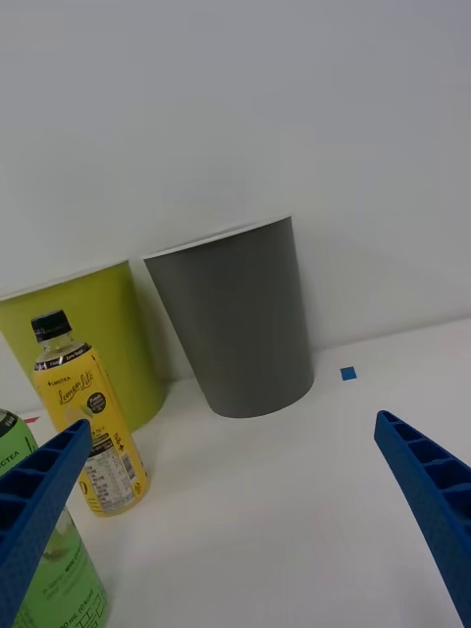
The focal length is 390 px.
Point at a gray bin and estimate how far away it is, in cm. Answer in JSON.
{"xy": [241, 324], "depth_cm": 44.9}
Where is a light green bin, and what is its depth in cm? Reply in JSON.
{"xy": [94, 335], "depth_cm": 48.6}
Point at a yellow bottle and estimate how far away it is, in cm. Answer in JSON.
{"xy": [105, 424], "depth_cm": 36.4}
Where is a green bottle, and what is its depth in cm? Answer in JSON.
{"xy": [44, 579], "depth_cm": 23.6}
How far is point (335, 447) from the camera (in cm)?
38.8
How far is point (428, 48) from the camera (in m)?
0.500
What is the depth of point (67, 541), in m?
0.251
